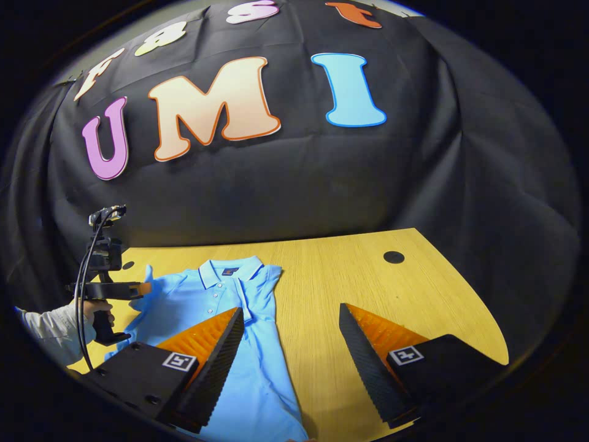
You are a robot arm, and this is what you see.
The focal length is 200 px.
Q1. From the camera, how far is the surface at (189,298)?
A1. 35.4 cm

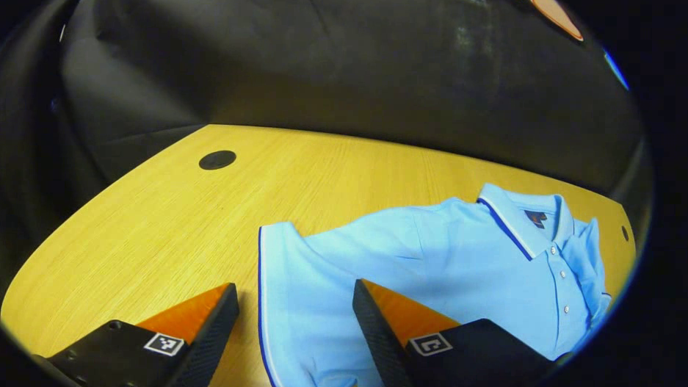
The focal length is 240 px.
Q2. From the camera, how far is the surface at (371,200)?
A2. 22.5 cm

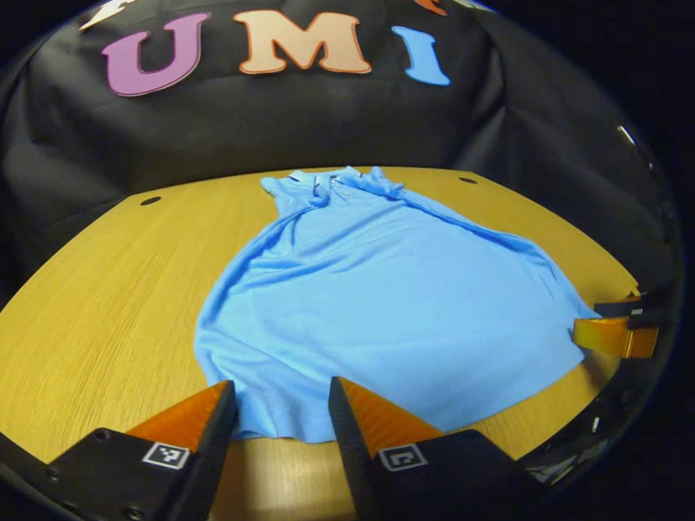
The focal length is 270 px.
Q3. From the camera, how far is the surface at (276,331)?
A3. 18.9 cm

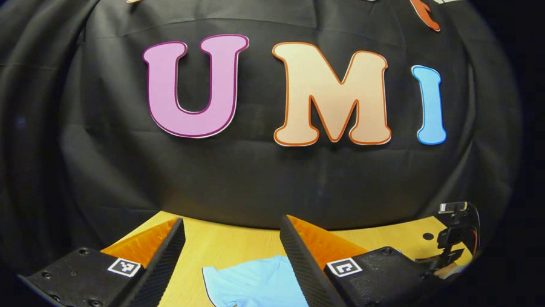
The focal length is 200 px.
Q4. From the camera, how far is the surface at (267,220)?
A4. 56.6 cm

